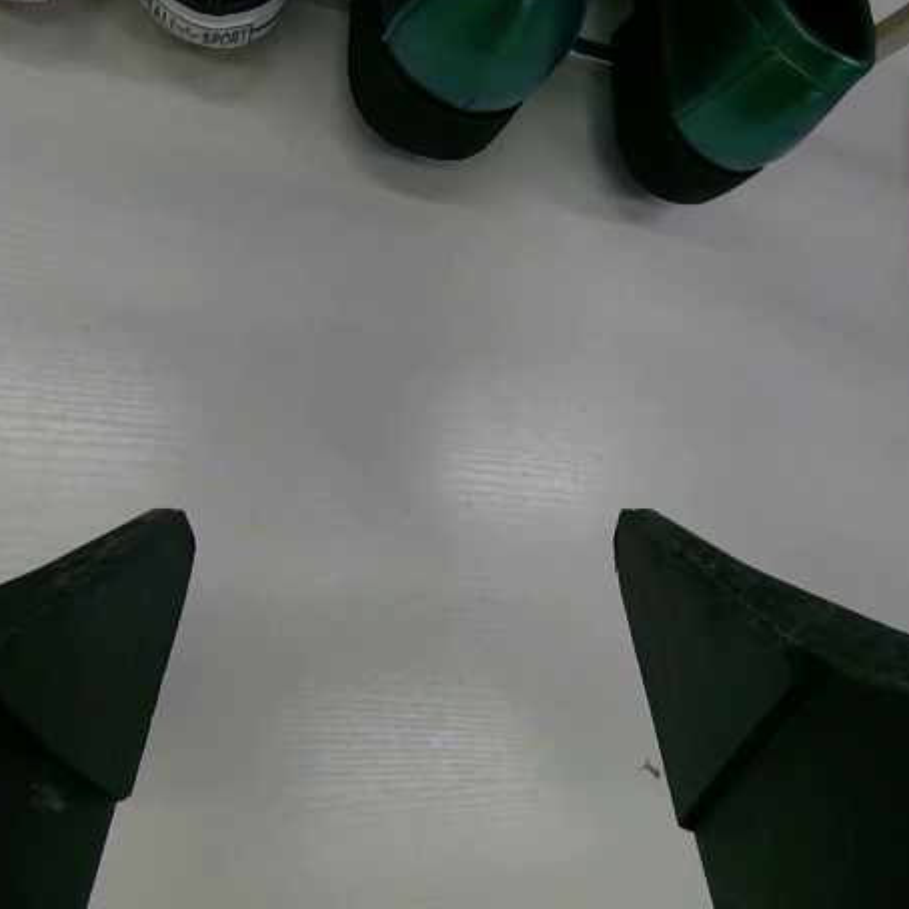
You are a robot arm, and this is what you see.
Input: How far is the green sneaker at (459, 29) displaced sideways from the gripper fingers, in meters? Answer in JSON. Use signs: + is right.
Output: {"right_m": 0.016}
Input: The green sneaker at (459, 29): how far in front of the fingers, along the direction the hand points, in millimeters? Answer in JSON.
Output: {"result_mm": 205}
